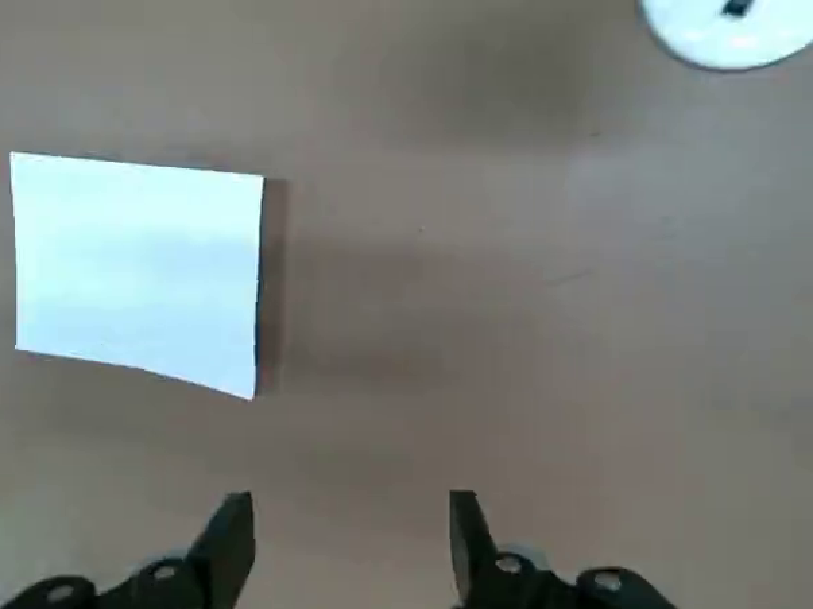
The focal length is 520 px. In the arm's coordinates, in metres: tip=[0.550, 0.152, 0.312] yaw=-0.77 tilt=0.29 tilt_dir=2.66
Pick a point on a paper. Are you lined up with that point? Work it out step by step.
Paper: pixel (136, 256)
Going straight down, the gripper lands at: (471, 322)
Error right in the image ≈ -0.329 m
Error up in the image ≈ 0.052 m
Image right, in the arm's axes = (cos(yaw), sin(yaw)) = (cos(-0.77), sin(-0.77)) = (0.718, -0.696)
Image up, in the arm's axes = (-sin(yaw), cos(yaw)) = (0.696, 0.718)
Move = error right * image right + error up * image up = -0.329 * (0.718, -0.696) + 0.052 * (0.696, 0.718) = (-0.200, 0.266) m
Target = tip + move = (0.550, 0.152) + (-0.200, 0.266) = (0.350, 0.418) m
Distance to move = sqrt((-0.200)^2 + 0.266^2) = 0.333 m
Lined up (within 0.02 m)? 0.333 >= 0.02, so no
